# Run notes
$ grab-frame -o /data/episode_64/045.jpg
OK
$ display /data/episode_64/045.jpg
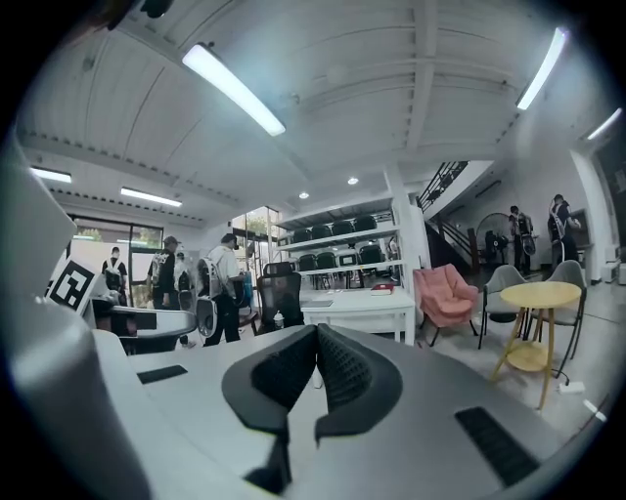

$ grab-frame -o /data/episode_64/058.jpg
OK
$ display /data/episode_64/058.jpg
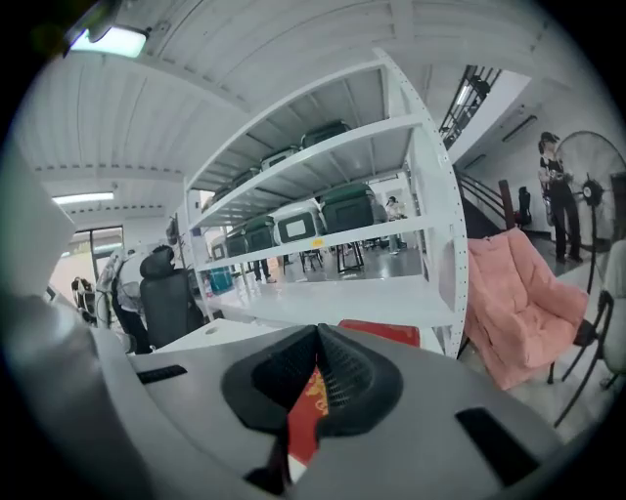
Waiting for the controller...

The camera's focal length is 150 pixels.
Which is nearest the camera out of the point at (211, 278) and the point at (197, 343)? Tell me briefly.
The point at (197, 343).

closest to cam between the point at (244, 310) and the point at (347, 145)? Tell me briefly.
The point at (347, 145), it seems.

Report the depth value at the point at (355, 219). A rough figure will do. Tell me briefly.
About 0.8 meters.

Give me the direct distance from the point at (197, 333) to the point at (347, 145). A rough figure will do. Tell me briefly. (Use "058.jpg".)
roughly 1.2 meters

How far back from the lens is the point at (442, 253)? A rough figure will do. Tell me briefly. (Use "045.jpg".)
Depth: 4.9 meters.

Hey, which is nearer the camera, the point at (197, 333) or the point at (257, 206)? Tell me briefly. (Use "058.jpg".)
Going with the point at (197, 333).

